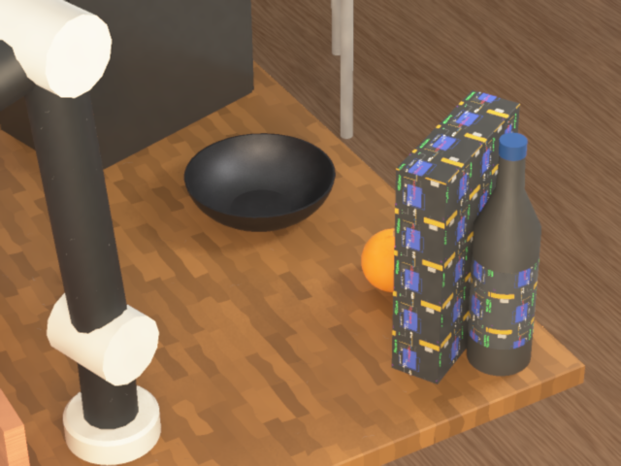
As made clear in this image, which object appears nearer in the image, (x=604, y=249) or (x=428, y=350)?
(x=428, y=350)

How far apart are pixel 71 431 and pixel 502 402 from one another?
0.491 m

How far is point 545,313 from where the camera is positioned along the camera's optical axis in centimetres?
340.2

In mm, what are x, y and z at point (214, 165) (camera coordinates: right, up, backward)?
(-128, 91, -2312)

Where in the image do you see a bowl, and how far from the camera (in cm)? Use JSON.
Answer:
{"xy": [259, 181], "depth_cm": 232.4}

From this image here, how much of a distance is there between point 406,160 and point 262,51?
7.972ft

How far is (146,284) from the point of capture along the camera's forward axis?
7.059 ft

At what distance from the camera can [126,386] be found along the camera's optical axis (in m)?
1.861

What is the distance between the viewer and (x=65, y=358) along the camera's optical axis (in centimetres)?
203.7

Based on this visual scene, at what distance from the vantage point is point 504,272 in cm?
191.5

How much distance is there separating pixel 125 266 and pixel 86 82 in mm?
605

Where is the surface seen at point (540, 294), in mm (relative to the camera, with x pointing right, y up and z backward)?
(462, -123, -3451)

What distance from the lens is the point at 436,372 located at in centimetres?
198.1

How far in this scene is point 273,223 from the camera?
2.182 meters

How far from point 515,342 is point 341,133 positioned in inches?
78.40

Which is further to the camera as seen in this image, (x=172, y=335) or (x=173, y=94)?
(x=173, y=94)

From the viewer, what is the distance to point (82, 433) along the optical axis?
1879 mm

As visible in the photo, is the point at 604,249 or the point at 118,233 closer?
the point at 118,233
